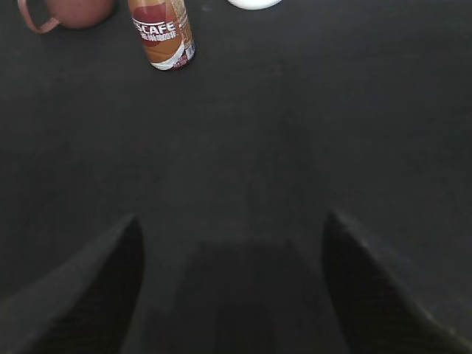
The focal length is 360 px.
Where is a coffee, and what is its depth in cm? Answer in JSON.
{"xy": [161, 35], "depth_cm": 31.1}
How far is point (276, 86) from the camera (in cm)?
32.7
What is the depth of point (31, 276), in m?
0.252
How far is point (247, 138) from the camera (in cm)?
29.9
